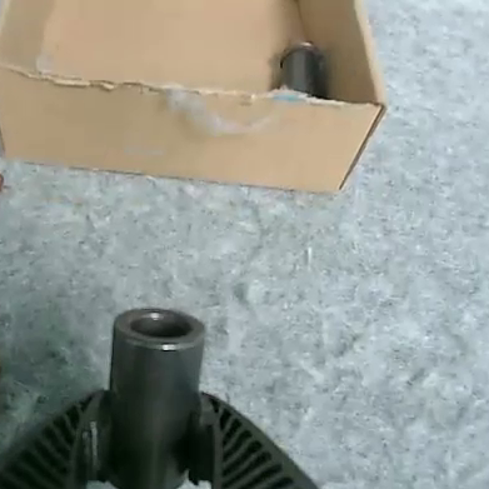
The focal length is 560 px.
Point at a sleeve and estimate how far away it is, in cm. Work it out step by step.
Pixel: (155, 358)
Edge pixels: (112, 398), (197, 405)
Size in the image = √((197 - 112)² + (405 - 398)²) = 85 px
Real size ≈ 1.9 cm
Distance from the camera = focal length × real size / size in the image = 560 × 1.9 / 85 = 12.5 cm
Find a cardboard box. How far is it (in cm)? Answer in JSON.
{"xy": [176, 124], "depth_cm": 22.7}
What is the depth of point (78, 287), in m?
0.219
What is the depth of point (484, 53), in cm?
33.7
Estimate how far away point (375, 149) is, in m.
0.282
